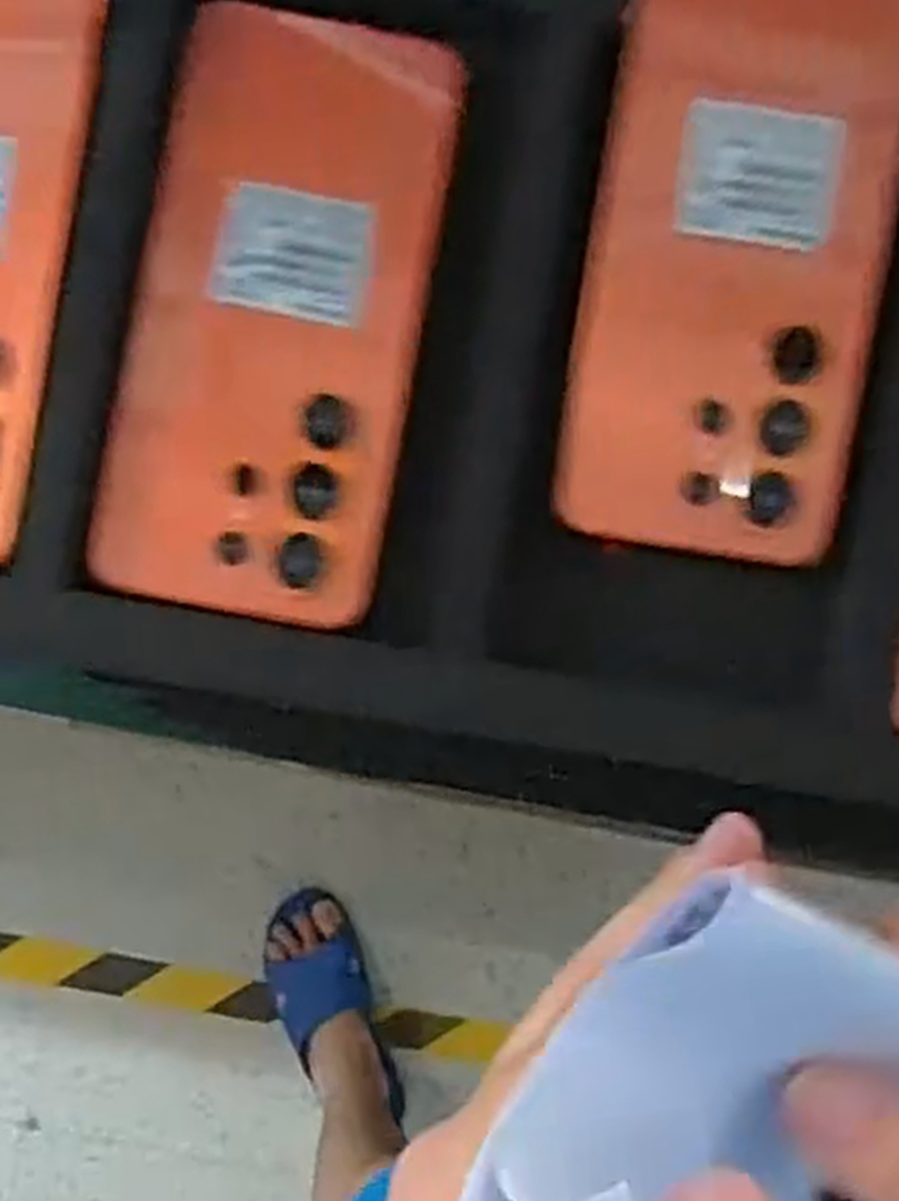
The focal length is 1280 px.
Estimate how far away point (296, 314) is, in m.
0.362
